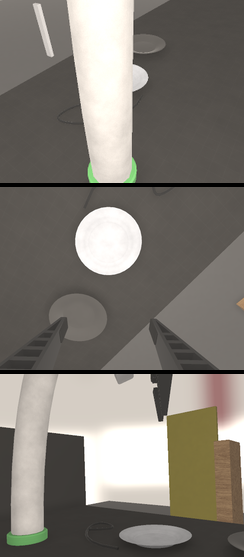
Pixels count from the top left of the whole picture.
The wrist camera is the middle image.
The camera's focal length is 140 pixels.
**Question:** If I drew a straight line from pixel (x=103, y=227) to the plate @ (x=108, y=240), how long would it be?
**Answer:** 3.4 centimeters

**Question:** Between pixel (x=62, y=226) and pixel (x=74, y=238), how far is it?
**Answer:** 3.6 centimeters

**Question:** What's the distance to the plate @ (x=108, y=240) from the camera position?
**Answer:** 34.5 centimeters

**Question:** Find the depth of pixel (x=62, y=226).
**Answer:** 32.3 centimeters

**Question:** Of pixel (x=74, y=238) and pixel (x=220, y=361), which one is farther from the camera?
**Answer:** pixel (x=220, y=361)

**Question:** what depth is pixel (x=41, y=227) at
**Answer:** 31.7 centimeters

